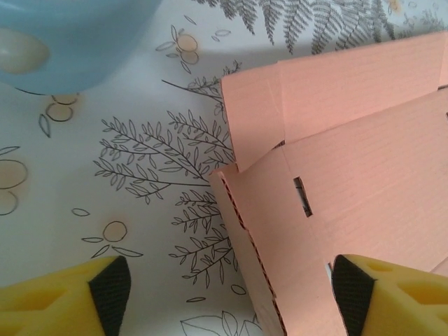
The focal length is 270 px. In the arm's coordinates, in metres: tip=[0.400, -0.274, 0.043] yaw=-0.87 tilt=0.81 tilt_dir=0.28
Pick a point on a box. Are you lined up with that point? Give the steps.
Box: pixel (350, 189)
Going straight down, the gripper lands at: (208, 263)
Offset right in the picture ≈ 0.075 m
Offset up in the picture ≈ 0.035 m
Picture right, in the arm's axes = (cos(yaw), sin(yaw)) = (cos(-0.87), sin(-0.87)) = (0.645, -0.764)
Picture up, in the arm's axes = (-sin(yaw), cos(yaw)) = (0.764, 0.645)
Move = offset right × picture right + offset up × picture up = 0.075 × (0.645, -0.764) + 0.035 × (0.764, 0.645) = (0.075, -0.035) m
Goal = tip + move = (0.400, -0.274) + (0.075, -0.035) = (0.475, -0.309) m
Length of the move = √(0.075² + (-0.035)²) = 0.083 m
Lined up (within 0.02 m)? 0.083 ≥ 0.02, so no
